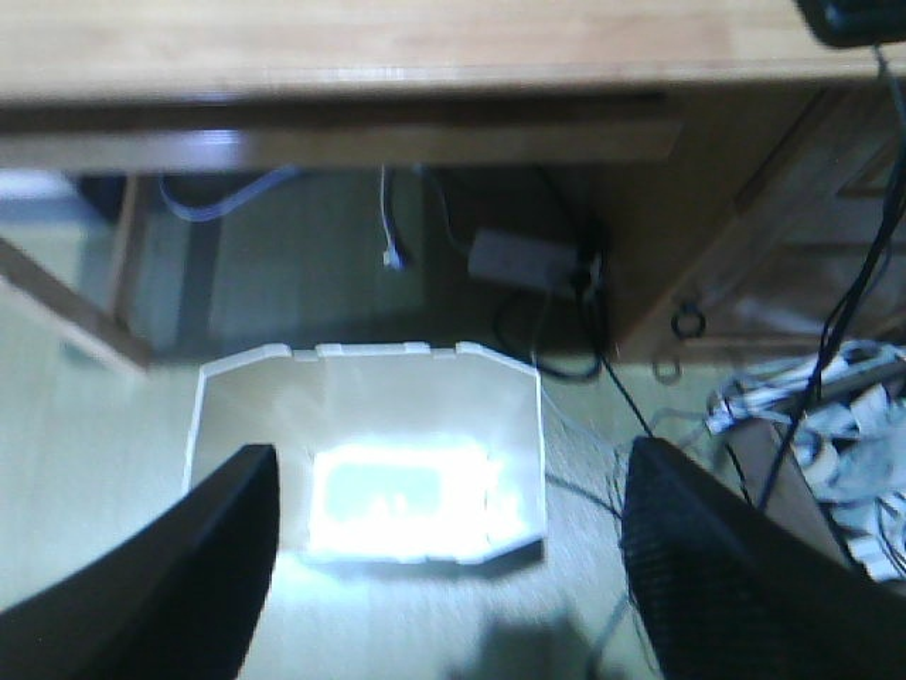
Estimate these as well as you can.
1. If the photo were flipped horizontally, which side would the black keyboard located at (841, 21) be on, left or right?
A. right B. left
B.
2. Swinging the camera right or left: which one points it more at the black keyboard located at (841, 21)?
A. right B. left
A.
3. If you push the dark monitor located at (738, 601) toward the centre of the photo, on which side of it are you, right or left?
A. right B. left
A.
